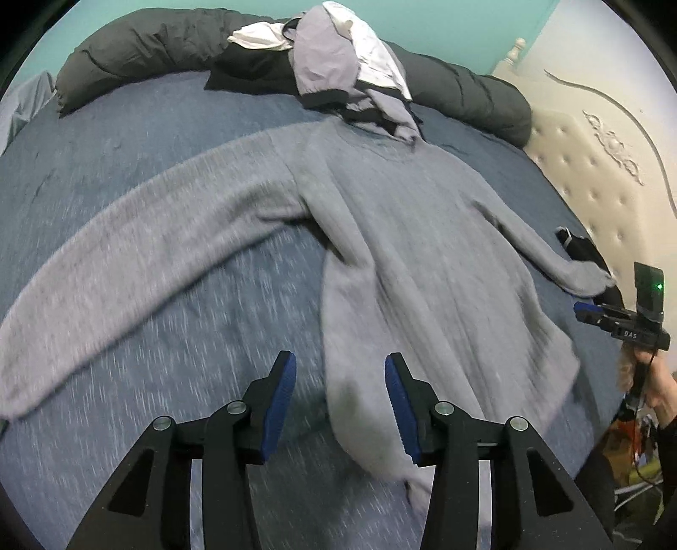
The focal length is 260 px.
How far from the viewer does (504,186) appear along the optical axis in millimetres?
576

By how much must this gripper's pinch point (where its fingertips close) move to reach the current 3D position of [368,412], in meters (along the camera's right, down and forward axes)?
(0.024, 0.066, 0.064)

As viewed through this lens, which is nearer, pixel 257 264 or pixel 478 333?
pixel 257 264

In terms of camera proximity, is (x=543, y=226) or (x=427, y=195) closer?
(x=427, y=195)

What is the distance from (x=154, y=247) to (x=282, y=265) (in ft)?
0.426

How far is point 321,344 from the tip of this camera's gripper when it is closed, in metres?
0.093

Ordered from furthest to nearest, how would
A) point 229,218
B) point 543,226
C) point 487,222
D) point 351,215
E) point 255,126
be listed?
point 543,226
point 487,222
point 255,126
point 351,215
point 229,218

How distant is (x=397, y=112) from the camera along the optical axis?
459 mm

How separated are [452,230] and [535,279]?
22.8 cm

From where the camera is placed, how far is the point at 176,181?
248 mm

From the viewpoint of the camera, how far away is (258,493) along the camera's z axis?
0.143m

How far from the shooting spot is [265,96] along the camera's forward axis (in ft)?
1.398

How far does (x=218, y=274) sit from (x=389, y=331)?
16.4cm

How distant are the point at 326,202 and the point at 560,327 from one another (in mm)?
462

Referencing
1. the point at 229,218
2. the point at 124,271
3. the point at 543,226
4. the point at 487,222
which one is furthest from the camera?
the point at 543,226

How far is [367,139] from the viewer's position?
17.21 inches

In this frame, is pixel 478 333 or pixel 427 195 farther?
pixel 427 195

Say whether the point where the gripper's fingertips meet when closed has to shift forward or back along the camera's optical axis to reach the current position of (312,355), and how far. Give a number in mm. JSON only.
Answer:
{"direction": "forward", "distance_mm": 85}

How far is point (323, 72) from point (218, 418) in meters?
0.595

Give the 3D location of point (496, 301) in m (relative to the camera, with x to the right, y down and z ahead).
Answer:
(0.217, 0.018, 0.314)

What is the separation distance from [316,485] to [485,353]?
22.7cm

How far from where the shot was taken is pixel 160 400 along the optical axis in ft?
0.500

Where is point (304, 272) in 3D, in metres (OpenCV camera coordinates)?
(-0.032, -0.015, 0.247)

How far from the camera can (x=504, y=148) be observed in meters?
0.780

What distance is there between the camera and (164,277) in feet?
0.632

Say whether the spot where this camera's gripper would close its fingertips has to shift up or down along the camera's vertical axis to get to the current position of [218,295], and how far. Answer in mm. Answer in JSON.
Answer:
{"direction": "up", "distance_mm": 29}

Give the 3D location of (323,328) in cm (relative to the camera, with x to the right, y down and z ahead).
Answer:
(-1.3, 3.4, 22.1)
